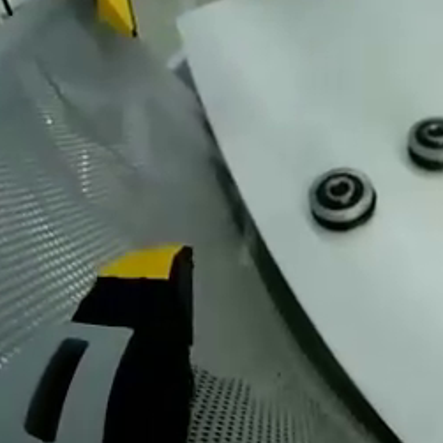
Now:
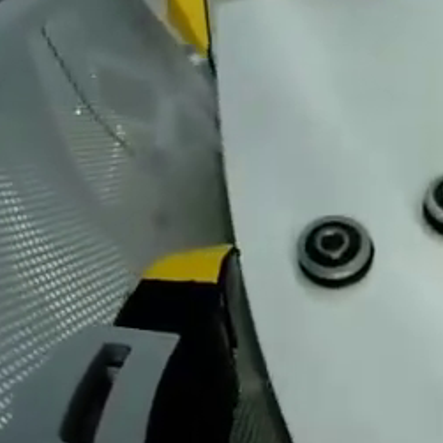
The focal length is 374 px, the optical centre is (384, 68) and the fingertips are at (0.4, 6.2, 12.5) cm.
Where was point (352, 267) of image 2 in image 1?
[360, 208]
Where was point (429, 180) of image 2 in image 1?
[410, 127]
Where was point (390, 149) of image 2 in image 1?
[368, 109]
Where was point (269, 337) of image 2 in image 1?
[300, 285]
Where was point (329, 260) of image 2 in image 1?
[339, 205]
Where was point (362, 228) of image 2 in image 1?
[362, 174]
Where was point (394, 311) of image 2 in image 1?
[402, 244]
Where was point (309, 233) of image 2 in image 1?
[318, 186]
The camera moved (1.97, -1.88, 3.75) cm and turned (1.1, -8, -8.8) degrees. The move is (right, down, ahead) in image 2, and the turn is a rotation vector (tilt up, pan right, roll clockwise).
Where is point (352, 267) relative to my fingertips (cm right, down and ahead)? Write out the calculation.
Match in image 1: (360, 208)
Lens distortion: too large to triangulate
Estimated depth: about 17.8 cm
Right of the camera: about -1.7 cm
Down from the camera: about 10.6 cm
Offset = (right, down, depth) - fingertips = (-1.7, 10.6, 17.8) - (0.4, 6.2, 12.5) = (-2.1, 4.4, 5.3) cm
Between the fingers? no
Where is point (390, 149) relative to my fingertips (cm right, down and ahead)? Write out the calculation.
Match in image 1: (368, 109)
Lens distortion: small
Without the rotation = (368, 109) rotated by (-1.1, 8, 8.8) degrees = (413, 117)
Disparity in y = 117 - 149 = -32 px
Pixels from centre = 117 - 68 = 49 px
Depth = (focal length * move down - pixels from centre * move ahead) / disparity = (374 * (-1.88) - 49 * 3.75) / (-32) = (-703.12 - 183.75) / (-32) = -886.87 / (-32) = 27.7 cm
Right of the camera = (x - centre x) * depth / focal length = (390 - 384) * 27.7 / 374 = 0.4 cm
Down from the camera = (y - centre y) * depth / focal length = (149 - 68) * 27.7 / 374 = 6.0 cm
Offset = (right, down, depth) - fingertips = (0.4, 6.0, 27.7) - (0.4, 6.2, 12.5) = (0.0, -0.2, 15.2) cm
Between the fingers? no
